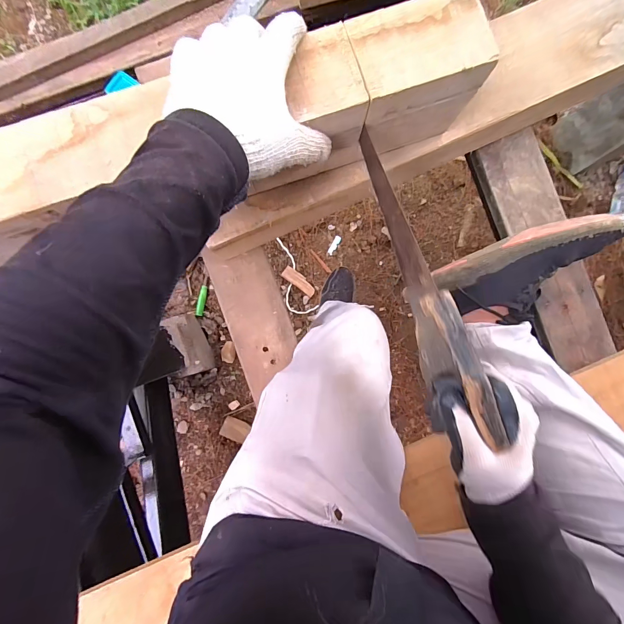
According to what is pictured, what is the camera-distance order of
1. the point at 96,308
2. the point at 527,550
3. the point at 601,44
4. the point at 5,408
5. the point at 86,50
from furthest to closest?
the point at 86,50
the point at 601,44
the point at 527,550
the point at 96,308
the point at 5,408

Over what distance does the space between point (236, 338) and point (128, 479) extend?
0.553m

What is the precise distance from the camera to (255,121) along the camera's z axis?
0.278 meters

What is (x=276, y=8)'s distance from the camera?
511 millimetres

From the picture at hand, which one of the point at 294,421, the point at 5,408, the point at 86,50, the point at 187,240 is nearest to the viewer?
the point at 5,408

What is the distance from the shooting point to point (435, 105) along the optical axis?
13.56 inches

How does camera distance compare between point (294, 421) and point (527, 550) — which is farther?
point (294, 421)

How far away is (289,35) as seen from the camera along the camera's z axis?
0.277 metres

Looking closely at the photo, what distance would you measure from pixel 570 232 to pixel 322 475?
389mm

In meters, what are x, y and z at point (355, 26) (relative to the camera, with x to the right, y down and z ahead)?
(0.040, -0.257, 0.303)

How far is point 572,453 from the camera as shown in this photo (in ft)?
1.241

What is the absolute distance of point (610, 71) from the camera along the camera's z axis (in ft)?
1.404

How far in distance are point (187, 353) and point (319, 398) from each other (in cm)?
86.6

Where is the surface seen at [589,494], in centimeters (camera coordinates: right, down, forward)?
(30.5, 20.1, 37.0)

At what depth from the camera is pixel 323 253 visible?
126.7 cm

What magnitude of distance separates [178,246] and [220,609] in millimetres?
314

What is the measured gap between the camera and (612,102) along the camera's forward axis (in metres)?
1.116

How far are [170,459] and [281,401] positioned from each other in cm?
87.2

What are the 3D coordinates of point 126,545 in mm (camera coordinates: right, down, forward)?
(-350, 440, 635)

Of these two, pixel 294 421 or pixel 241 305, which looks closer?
pixel 294 421

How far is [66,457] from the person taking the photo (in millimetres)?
193

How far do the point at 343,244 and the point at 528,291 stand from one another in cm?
88.0
